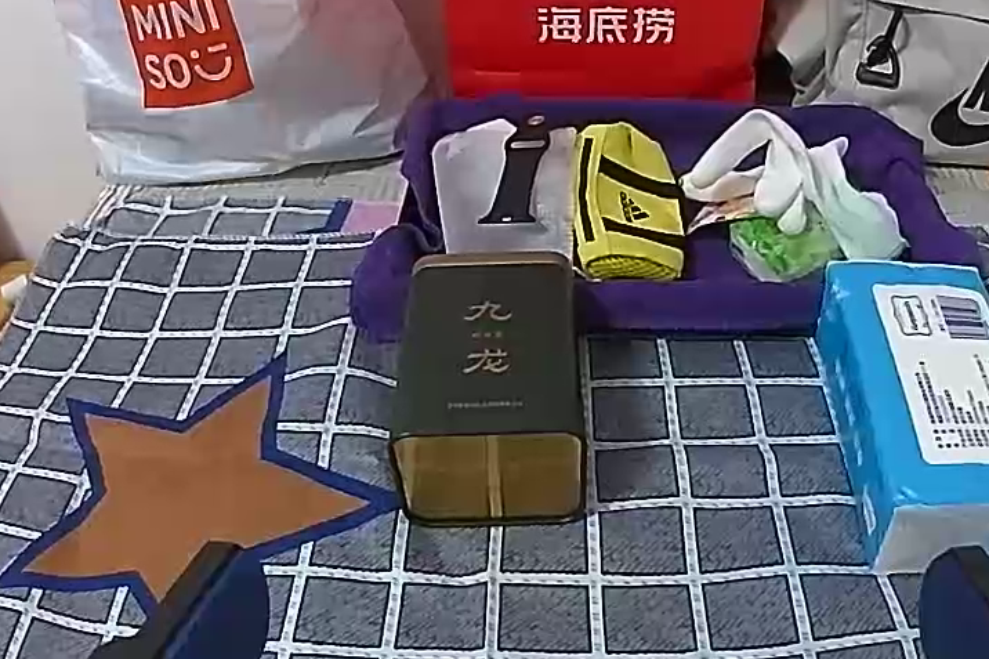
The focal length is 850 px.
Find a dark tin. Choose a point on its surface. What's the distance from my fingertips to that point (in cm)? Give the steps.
Where the fingertips would meet: pixel (592, 540), depth: about 13.1 cm
Dark tin: pixel (485, 390), depth: about 34.7 cm
Forward = object depth - fingertip depth = 34.7 - 13.1 = 21.6 cm
Right of the fingertips: about -4.4 cm
Down from the fingertips: about -0.6 cm
Total distance = sqrt(forward^2 + right^2 + down^2) = sqrt(21.6^2 + (-4.4)^2 + (-0.6)^2) = 22.1 cm
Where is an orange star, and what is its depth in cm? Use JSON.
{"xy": [181, 485], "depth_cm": 37.2}
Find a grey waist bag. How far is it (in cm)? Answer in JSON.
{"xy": [985, 49], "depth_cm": 56.4}
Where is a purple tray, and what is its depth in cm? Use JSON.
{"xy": [701, 306], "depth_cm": 44.7}
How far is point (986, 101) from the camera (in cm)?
58.1
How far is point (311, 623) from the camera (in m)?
0.324
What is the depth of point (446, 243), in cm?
48.2
